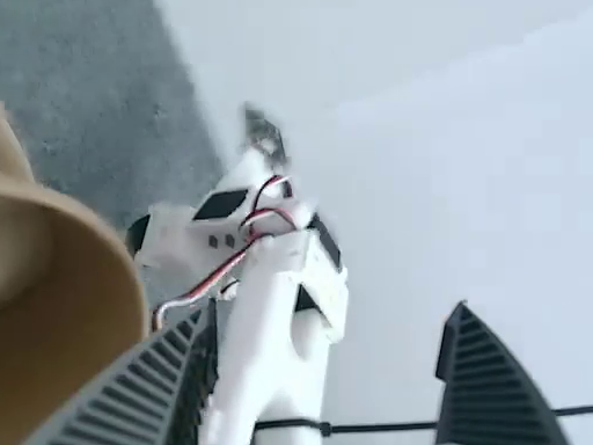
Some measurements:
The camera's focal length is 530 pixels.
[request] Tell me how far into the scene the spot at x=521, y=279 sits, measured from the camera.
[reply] 0.649 m.
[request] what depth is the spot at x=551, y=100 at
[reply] 0.646 m.
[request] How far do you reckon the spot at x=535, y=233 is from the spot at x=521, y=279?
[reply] 0.059 m.
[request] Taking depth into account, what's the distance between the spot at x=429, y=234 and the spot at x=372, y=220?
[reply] 0.071 m.
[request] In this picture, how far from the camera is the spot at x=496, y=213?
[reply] 0.663 m.
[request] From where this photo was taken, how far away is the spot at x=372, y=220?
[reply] 0.673 m.
